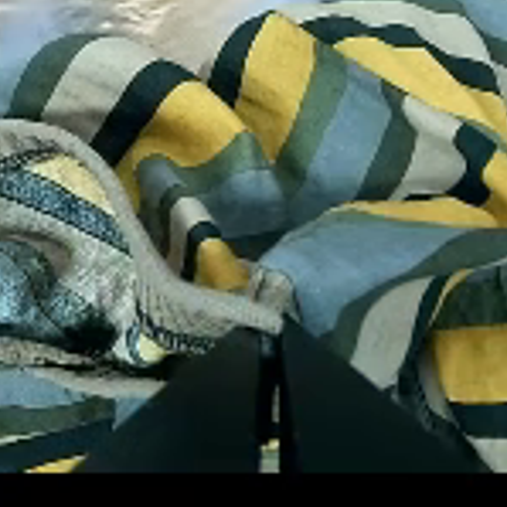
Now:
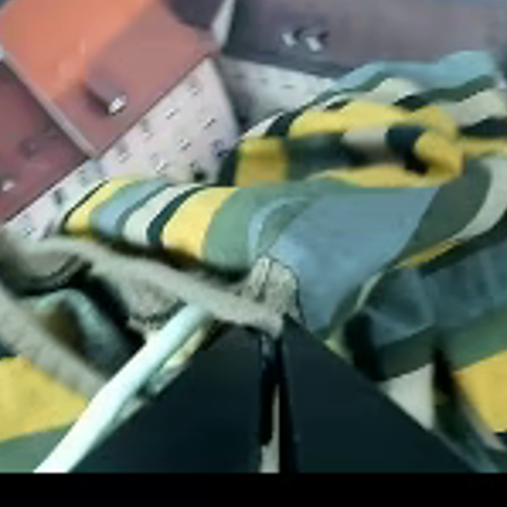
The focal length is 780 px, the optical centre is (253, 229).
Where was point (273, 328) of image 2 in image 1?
moved
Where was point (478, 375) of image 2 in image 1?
[454, 340]
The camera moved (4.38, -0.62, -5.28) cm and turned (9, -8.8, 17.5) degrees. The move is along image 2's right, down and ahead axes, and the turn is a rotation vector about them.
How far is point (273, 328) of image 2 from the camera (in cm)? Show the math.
In image 1: it moved, so can't triangulate
Depth by eye ≈ 15.0 cm
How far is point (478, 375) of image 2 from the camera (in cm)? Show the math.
In image 1: (454, 340)
Lens distortion: small
Without the rotation = (454, 340) rotated by (-9, 8.8, -17.5) degrees = (641, 386)
Disparity in x = 641 − 478 = 163 px
Pixels from centre = 641 − 253 = 388 px
Depth = (focal length × move right − pixels from centre × move ahead) ÷ disparity = (780 × 4.38 − 388 × (-5.28)) ÷ 163 = (3416.4 − (-2048.64)) ÷ 163 = 5465.04 ÷ 163 = 33.5 cm
